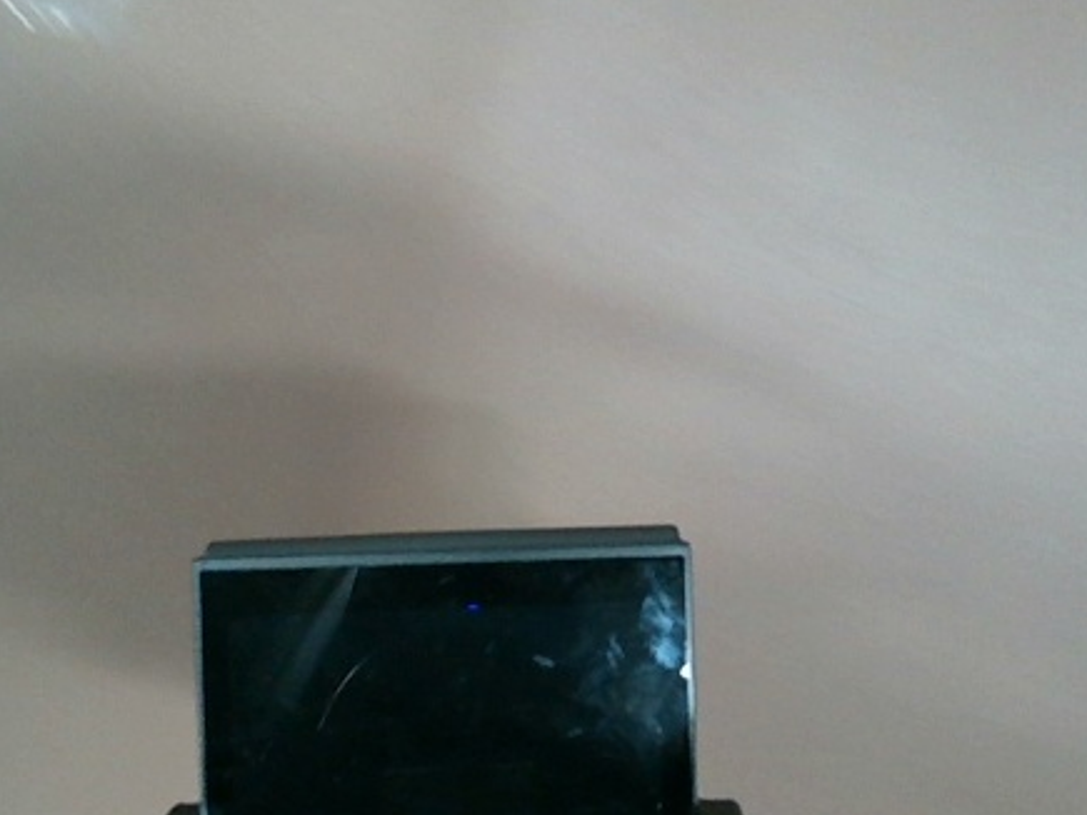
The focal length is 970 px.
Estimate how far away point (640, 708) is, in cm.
13.9
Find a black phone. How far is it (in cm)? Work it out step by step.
Position in the image: (448, 718)
Edges: (202, 804), (692, 790)
Span in the image = sqrt((692 - 202)^2 + (804 - 790)^2) = 490 px
Physical span: about 7.0 cm
Distance = focal length * physical span / span in the image = 970 * 7.0 / 490 = 13.9 cm
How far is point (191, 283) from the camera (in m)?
0.241
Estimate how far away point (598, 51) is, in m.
0.230
